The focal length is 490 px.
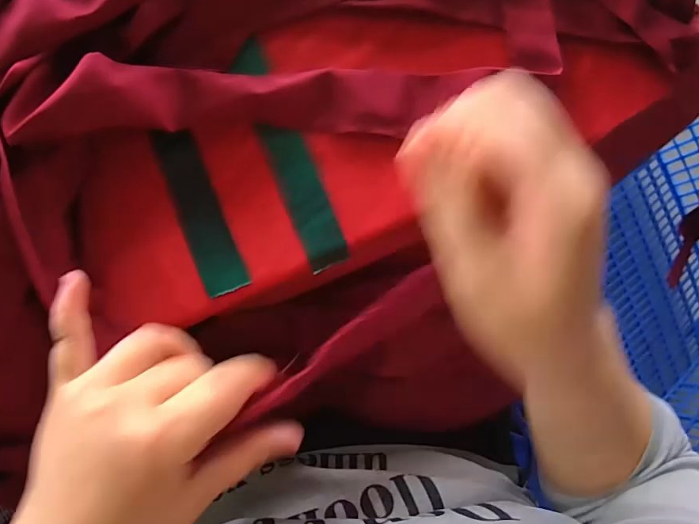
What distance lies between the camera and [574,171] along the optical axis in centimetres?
14.5

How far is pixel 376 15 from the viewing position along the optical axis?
0.27 metres

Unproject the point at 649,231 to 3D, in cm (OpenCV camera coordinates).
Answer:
(84.9, -9.4, 118.4)

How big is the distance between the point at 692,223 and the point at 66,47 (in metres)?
1.55

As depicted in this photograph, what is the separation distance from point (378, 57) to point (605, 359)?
0.20m

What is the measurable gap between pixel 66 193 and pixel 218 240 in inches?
3.20

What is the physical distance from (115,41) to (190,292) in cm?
13.7

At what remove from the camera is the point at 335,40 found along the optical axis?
10.44 inches

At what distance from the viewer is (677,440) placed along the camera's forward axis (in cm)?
24.8

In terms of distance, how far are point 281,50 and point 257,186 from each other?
84mm

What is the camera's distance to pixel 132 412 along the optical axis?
153 millimetres

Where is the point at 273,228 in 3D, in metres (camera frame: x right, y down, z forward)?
(-0.038, -0.017, 0.244)

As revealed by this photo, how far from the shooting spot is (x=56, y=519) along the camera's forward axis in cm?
14.1

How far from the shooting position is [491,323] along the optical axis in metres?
0.16

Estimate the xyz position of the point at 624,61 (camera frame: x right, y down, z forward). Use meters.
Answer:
(0.225, -0.161, 0.323)

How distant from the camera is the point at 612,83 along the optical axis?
1.037ft

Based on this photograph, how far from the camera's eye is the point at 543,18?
0.971 feet
